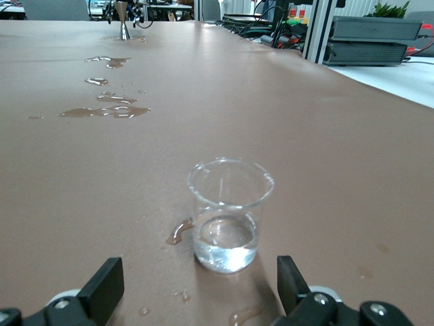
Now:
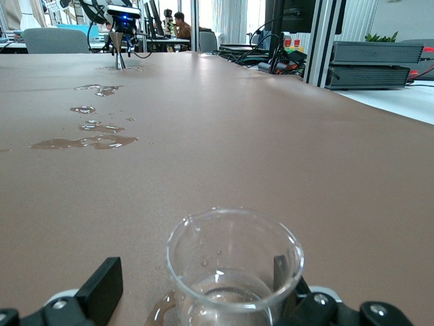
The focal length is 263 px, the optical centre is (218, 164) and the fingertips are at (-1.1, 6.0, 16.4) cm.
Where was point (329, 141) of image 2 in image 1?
[319, 115]
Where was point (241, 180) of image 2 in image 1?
[239, 145]
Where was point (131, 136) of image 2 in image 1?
[144, 107]
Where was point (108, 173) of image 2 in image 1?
[129, 138]
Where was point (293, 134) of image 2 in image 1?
[287, 108]
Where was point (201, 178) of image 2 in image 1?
[206, 143]
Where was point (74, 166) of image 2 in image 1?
[100, 132]
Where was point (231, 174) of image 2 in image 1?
[231, 140]
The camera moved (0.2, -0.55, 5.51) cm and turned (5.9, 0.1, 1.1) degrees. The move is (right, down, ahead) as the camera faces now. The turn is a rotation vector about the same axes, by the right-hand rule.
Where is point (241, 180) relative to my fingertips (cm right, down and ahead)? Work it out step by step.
In image 1: (239, 145)
Lens distortion: small
Without the rotation = (239, 145) rotated by (-5.9, -0.1, -1.1) degrees = (238, 172)
Shift in y = 172 − 180 = -8 px, too small to triangulate
Depth ≈ 26.0 cm
Right of the camera = (x − centre x) × depth / focal length = (241 − 218) × 26.0 / 263 = 2.3 cm
Down from the camera = (y − centre y) × depth / focal length = (180 − 164) × 26.0 / 263 = 1.6 cm
From the fingertips = (right, down, depth) − fingertips = (2.3, 1.6, 26.0) − (-1.1, 6.0, 16.4) = (3.4, -4.4, 9.6) cm
If I closed now, would that point be between the fingertips? no
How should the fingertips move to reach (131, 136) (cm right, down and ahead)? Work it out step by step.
In image 1: (144, 107)
Lens distortion: small
Without the rotation = (144, 107) rotated by (-5.9, -0.1, -1.1) degrees = (144, 136)
Shift in x = 144 − 131 = 13 px
Pixels from centre = 144 − 218 = -74 px
Depth = (focal length × move right − pixels from centre × move ahead) / shift = (263 × 0.2 − (-74) × 5.51) / 13 = (52.6 − (-407.74)) / 13 = 460.34 / 13 = 35.4 cm
Right of the camera = (x − centre x) × depth / focal length = (131 − 218) × 35.4 / 263 = -11.7 cm
Down from the camera = (y − centre y) × depth / focal length = (136 − 164) × 35.4 / 263 = -3.8 cm
From the fingertips = (right, down, depth) − fingertips = (-11.7, -3.8, 35.4) − (-1.1, 6.0, 16.4) = (-10.6, -9.8, 19.0) cm
If I closed now, would that point be between the fingertips? no
